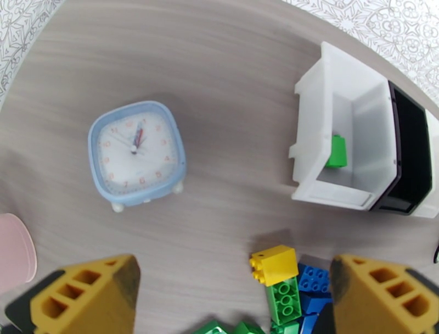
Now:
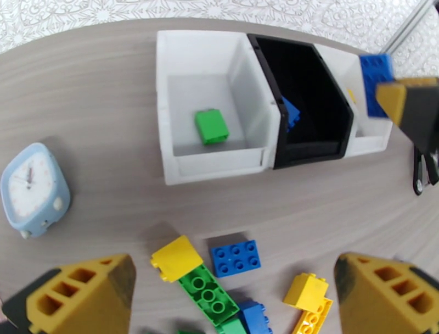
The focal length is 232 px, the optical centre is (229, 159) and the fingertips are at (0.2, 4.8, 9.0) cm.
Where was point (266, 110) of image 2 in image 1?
[387, 165]
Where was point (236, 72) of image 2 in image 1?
[366, 109]
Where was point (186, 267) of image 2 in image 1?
[284, 275]
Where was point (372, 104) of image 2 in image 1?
out of view
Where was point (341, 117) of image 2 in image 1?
[422, 185]
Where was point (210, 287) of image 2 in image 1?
[291, 294]
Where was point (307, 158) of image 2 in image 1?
[389, 209]
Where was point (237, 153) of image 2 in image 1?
[353, 191]
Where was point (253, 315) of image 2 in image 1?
[309, 322]
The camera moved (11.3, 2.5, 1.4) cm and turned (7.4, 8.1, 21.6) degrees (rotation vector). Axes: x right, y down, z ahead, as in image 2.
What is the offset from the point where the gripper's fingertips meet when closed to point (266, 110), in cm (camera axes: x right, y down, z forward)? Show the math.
Same point in image 1: (387, 165)
Lens distortion: too large to triangulate
Estimated depth ~ 23.6 cm
Right of the camera ~ 3.9 cm
Down from the camera ~ -5.2 cm
Offset = (right, down, depth) - fingertips = (3.9, -5.2, 23.6) - (0.2, 4.8, 9.0) = (3.7, -10.0, 14.6) cm
Between the fingers? no
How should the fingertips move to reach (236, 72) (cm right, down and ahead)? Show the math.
Same point in image 1: (366, 109)
Lens distortion: too large to triangulate
Estimated depth ~ 30.0 cm
Right of the camera ~ 0.9 cm
Down from the camera ~ -11.9 cm
Offset = (right, down, depth) - fingertips = (0.9, -11.9, 30.0) - (0.2, 4.8, 9.0) = (0.7, -16.7, 21.0) cm
Between the fingers? no
